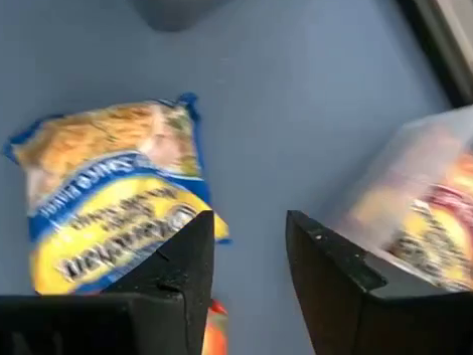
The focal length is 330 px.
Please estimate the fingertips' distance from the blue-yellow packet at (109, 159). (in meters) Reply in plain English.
The fingertips are 0.124 m from the blue-yellow packet at (109, 159).
